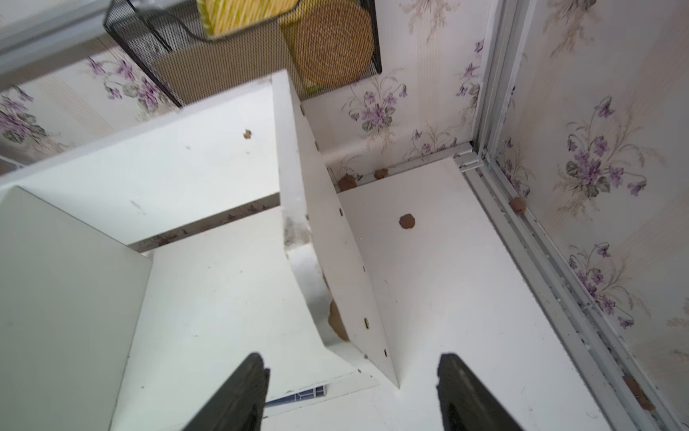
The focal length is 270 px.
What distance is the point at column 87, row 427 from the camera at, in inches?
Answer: 7.0 inches
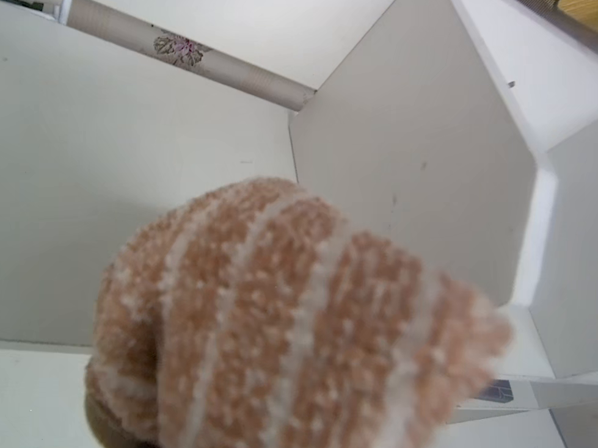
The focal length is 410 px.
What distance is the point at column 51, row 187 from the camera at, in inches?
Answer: 6.1 inches
